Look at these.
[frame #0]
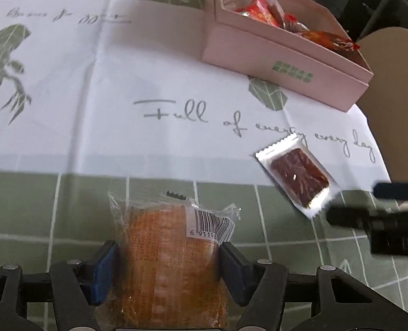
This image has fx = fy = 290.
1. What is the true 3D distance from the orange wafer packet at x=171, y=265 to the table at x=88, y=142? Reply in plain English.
Straight line: 12.1 cm.
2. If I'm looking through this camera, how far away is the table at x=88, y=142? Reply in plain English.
20.4 cm or so.
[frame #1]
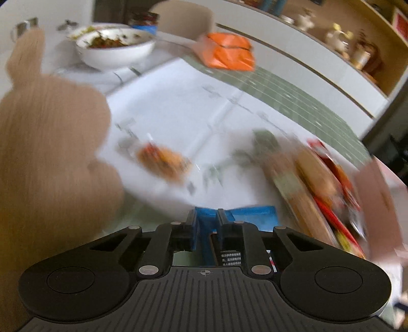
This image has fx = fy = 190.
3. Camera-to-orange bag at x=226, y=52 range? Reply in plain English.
38.2 cm, roughly.
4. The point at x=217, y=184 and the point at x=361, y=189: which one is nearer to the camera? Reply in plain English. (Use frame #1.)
That would be the point at x=217, y=184.
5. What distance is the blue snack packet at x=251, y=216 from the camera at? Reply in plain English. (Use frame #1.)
Roughly 16.8 cm.
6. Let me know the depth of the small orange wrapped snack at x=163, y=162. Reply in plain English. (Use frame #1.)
That's 18.5 cm.
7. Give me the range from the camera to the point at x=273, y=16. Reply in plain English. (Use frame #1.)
It's roughly 81.4 cm from the lens.
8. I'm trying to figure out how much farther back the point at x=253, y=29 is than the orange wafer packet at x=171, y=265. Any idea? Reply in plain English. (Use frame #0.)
Depth difference is 13.4 cm.
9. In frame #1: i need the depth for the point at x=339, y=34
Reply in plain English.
Around 78.3 cm.
